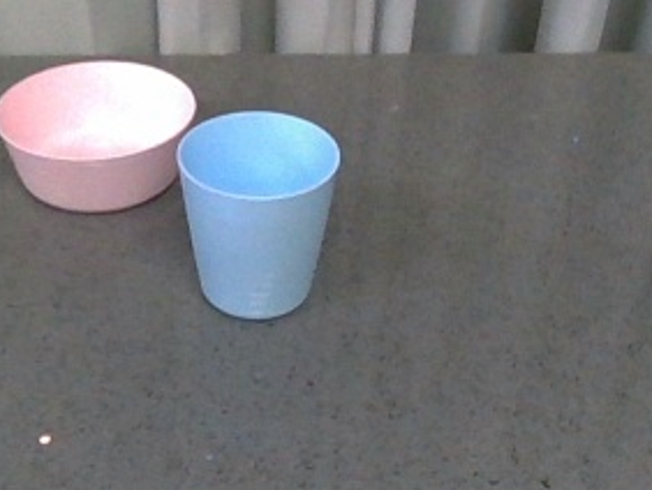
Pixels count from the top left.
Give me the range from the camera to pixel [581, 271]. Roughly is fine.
About 0.52 m.
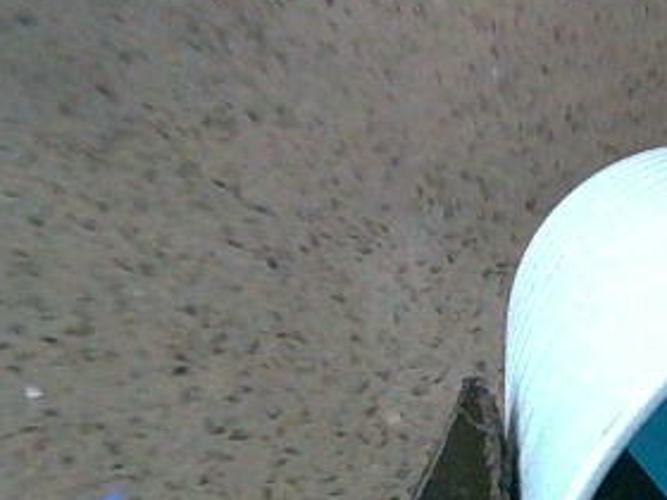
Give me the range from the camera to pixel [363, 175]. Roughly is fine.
About 0.20 m.
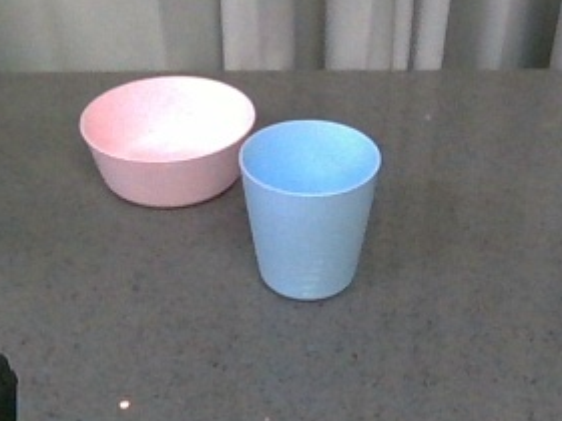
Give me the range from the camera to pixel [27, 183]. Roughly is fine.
About 0.57 m.
